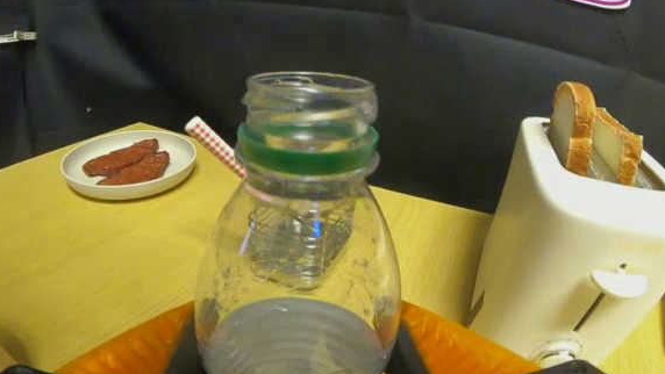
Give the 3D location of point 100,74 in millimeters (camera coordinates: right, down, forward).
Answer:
(-545, -294, 741)

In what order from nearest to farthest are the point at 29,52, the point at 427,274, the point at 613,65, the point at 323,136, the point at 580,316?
the point at 323,136 → the point at 580,316 → the point at 427,274 → the point at 613,65 → the point at 29,52

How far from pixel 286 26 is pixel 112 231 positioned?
1.342ft

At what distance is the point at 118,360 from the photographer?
0.089m

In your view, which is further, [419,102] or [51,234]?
[419,102]

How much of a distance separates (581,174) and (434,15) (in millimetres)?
335

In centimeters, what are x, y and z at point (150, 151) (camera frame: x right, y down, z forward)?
(-27.6, -5.8, 53.0)

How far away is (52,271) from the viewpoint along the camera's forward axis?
283 millimetres

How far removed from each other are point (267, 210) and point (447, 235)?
325 millimetres

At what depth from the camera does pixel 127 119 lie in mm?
772

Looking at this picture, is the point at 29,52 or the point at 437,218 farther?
the point at 29,52

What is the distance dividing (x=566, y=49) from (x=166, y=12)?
0.667 meters

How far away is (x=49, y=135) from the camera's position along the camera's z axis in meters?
0.816

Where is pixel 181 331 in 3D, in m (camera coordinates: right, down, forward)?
(-0.049, 0.058, 0.114)

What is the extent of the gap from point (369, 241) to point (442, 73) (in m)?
0.438

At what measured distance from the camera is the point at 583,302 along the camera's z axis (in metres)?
0.173

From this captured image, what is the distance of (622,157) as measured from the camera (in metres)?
0.191

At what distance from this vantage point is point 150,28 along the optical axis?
2.037 feet

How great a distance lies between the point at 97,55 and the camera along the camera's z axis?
2.357 ft

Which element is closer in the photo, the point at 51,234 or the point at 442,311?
the point at 442,311

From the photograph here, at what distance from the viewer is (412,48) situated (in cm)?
46.7

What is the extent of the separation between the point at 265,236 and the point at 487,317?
0.643ft

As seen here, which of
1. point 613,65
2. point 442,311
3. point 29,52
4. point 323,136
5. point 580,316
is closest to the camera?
point 323,136
